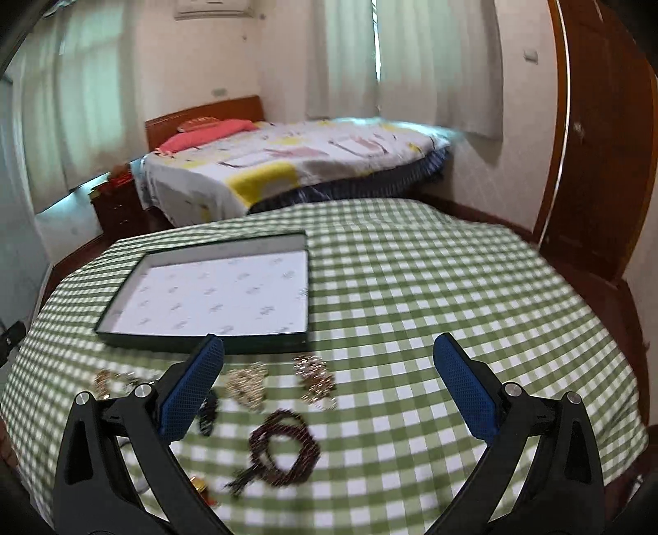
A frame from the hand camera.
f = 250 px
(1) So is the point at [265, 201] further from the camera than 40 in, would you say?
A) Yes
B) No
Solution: B) No
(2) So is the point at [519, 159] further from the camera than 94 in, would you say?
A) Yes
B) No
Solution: B) No
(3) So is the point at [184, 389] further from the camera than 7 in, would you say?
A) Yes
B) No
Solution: B) No
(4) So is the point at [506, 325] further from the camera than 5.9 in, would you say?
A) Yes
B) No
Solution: A) Yes
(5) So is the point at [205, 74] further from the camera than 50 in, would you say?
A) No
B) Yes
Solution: B) Yes
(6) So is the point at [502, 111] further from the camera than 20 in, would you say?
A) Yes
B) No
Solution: A) Yes
